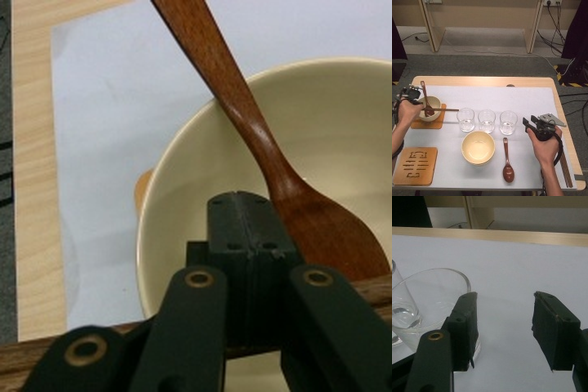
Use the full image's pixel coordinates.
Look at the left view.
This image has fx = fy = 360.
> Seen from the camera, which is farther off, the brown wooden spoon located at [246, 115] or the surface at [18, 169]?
surface at [18, 169]
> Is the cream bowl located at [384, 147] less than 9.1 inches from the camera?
yes
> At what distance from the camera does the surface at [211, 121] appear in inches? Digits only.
4.8
